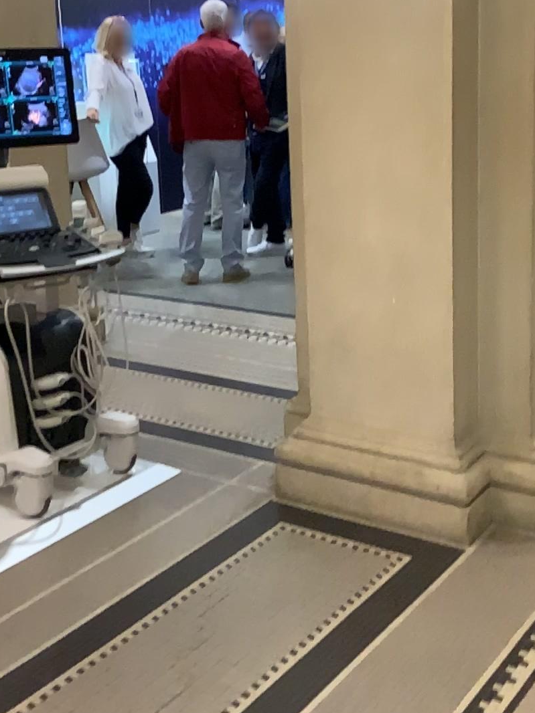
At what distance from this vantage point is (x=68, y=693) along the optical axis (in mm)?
2700

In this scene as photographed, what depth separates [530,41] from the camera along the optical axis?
319 cm

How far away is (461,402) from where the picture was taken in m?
3.44

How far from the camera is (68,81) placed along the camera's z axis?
3.74 m

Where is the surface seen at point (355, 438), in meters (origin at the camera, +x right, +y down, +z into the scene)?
(0.29, 0.26, 3.52)

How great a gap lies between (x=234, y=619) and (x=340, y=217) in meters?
1.25

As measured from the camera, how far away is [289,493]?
367 centimetres

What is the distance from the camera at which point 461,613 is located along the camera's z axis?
2940 mm

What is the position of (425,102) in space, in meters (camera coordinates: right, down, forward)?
(0.47, -0.75, 3.10)

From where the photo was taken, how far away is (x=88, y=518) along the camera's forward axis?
3600 mm

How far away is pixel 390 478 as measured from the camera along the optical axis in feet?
11.2

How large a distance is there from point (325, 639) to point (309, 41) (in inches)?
68.9

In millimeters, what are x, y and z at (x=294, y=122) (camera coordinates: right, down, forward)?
(86, -743, 3346)

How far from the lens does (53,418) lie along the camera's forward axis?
12.4ft
